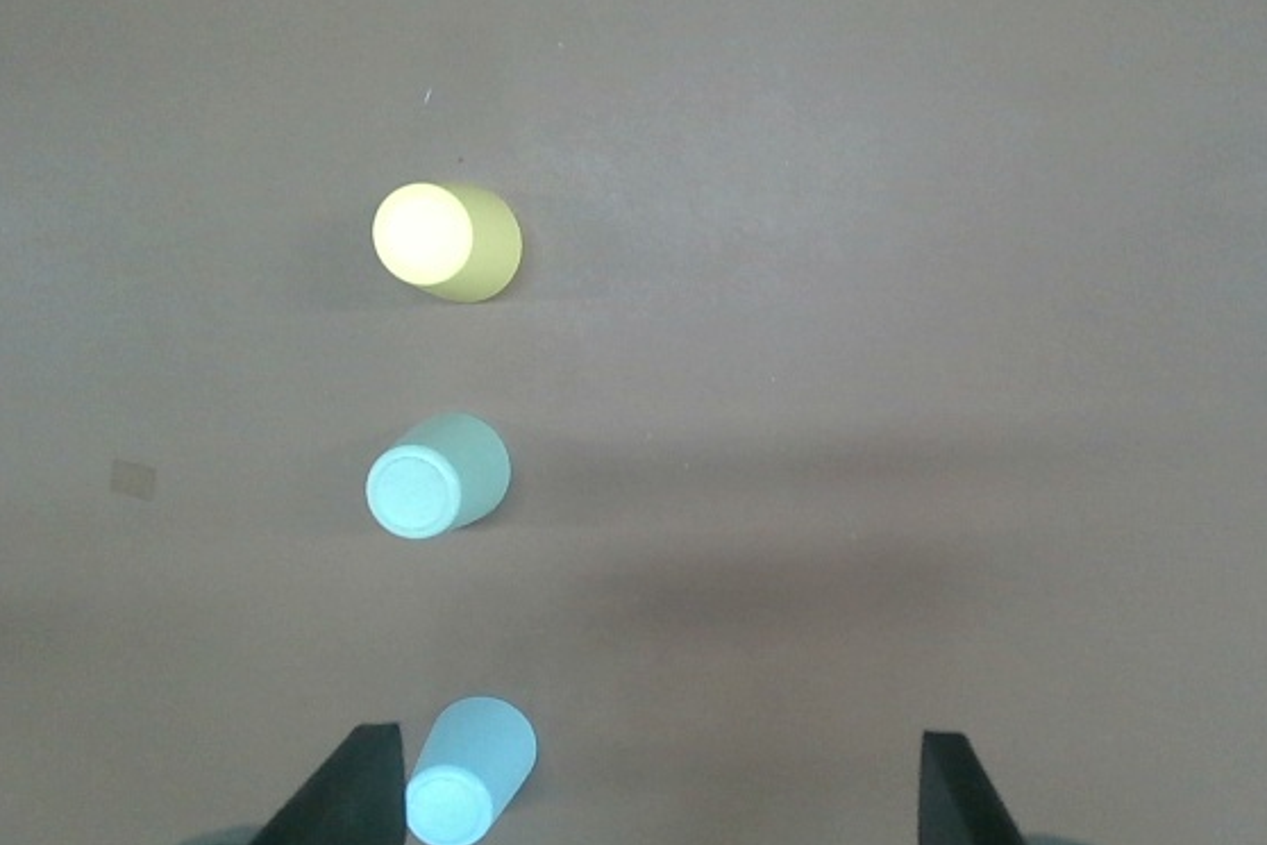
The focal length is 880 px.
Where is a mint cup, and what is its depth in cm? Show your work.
Location: (437, 480)
Opposite edges: (413, 428), (461, 524)
Size in pixels = sqrt((461 - 413)^2 + (524 - 428)^2) = 107 px
Physical size ≈ 6.8 cm
Distance = focal length * physical size / size in pixels = 880 * 6.8 / 107 = 55.9 cm
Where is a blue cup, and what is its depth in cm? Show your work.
Location: (468, 773)
Opposite edges: (423, 749), (512, 798)
Size in pixels = sqrt((512 - 423)^2 + (798 - 749)^2) = 102 px
Physical size ≈ 6.4 cm
Distance = focal length * physical size / size in pixels = 880 * 6.4 / 102 = 55.2 cm
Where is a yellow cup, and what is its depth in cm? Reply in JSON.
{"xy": [446, 241], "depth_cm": 49.2}
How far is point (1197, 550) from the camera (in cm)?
60.3
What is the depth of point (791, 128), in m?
0.56
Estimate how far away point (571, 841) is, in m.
0.63
